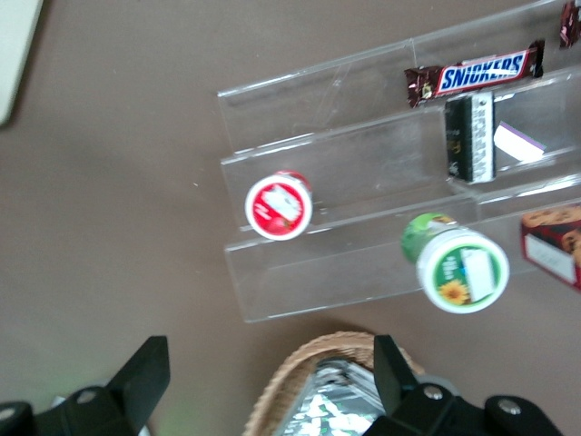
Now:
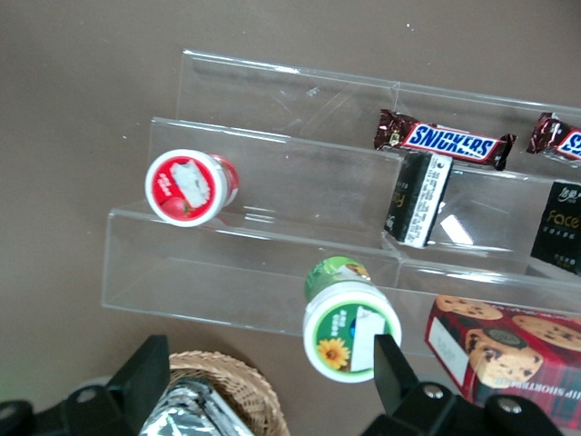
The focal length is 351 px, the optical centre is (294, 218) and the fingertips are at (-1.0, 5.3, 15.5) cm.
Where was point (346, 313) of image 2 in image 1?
[453, 258]
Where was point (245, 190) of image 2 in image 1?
[317, 189]
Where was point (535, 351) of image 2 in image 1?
out of view
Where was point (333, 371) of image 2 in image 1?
[459, 306]
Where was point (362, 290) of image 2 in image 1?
[458, 235]
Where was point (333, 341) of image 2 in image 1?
[451, 284]
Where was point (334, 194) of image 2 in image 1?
[393, 163]
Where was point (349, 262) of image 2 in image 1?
[434, 216]
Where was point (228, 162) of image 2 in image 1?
[295, 172]
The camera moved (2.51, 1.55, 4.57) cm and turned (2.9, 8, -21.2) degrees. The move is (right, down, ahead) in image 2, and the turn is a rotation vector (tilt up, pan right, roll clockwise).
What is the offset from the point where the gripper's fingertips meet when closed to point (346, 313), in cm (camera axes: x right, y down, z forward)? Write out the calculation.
Same point in image 1: (453, 258)
Lens distortion: small
Without the rotation = (453, 258) rotated by (-2.9, -8, 21.2) degrees = (373, 318)
Shift in x = 373 − 346 = 27 px
Pixels from centre = 373 − 294 = 79 px
Depth = (focal length × move right − pixels from centre × move ahead) / shift = (351 × 2.51 − 79 × 4.57) / 27 = (881.01 − 361.03) / 27 = 519.98 / 27 = 19.3 cm
Right of the camera = (x − centre x) × depth / focal length = (346 − 294) × 19.3 / 351 = 2.9 cm
Down from the camera = (y − centre y) × depth / focal length = (313 − 218) × 19.3 / 351 = 5.2 cm
From the fingertips = (right, down, depth) − fingertips = (2.9, 5.2, 19.3) − (-1.0, 5.3, 15.5) = (3.9, -0.1, 3.8) cm
Between the fingers? no
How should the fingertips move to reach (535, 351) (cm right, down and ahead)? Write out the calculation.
Same point in image 1: out of view, so can't triangulate
Estimated depth ≈ 20.1 cm
Right of the camera ≈ 14.0 cm
Down from the camera ≈ 7.7 cm
From the fingertips = (right, down, depth) − fingertips = (14.0, 7.7, 20.1) − (-1.0, 5.3, 15.5) = (15.0, 2.4, 4.6) cm
Between the fingers? no
